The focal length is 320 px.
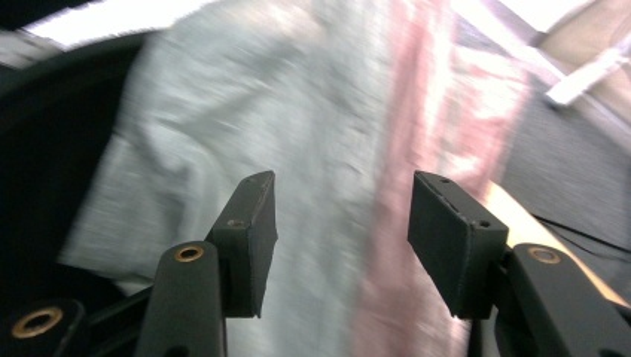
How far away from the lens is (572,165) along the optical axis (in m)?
1.241

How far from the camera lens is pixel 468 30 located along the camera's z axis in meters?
1.491

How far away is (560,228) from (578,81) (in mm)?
698

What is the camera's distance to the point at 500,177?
118.9 cm

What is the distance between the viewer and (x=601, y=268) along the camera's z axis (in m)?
1.085

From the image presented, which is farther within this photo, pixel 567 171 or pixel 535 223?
pixel 567 171

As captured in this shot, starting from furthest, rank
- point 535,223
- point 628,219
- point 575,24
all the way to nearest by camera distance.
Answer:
point 575,24 > point 628,219 > point 535,223

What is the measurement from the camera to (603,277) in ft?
3.521

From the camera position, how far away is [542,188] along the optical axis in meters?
1.187

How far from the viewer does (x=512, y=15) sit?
1471 mm

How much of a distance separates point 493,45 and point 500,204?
1.339 m

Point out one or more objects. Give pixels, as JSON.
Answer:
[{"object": "blurred bag", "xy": [298, 149]}]

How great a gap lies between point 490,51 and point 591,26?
61.1 centimetres

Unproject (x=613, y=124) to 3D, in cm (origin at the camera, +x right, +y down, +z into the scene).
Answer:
(125.7, -23.0, 134.6)

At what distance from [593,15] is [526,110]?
79.6 cm

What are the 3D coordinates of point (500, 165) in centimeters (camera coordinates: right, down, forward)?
(70.2, -5.0, 120.9)

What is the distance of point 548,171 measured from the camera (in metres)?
1.220

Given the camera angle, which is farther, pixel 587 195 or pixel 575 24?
pixel 575 24
